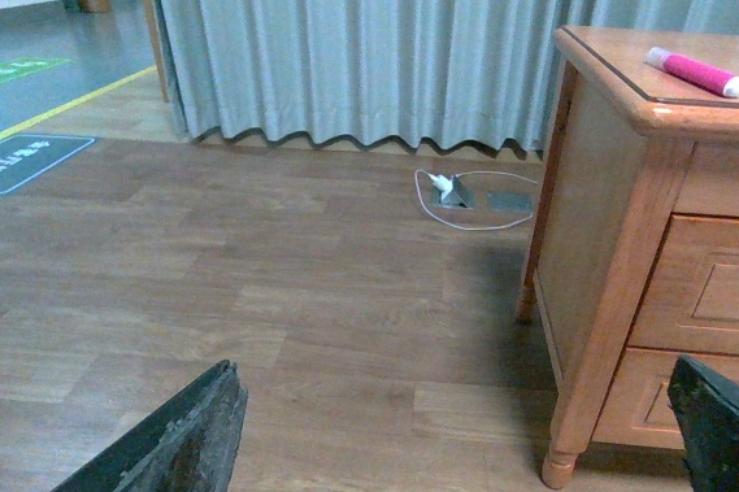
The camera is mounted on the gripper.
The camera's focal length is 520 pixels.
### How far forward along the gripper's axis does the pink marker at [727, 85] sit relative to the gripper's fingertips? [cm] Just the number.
33.6

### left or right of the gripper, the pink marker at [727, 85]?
right

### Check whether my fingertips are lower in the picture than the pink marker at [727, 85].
yes

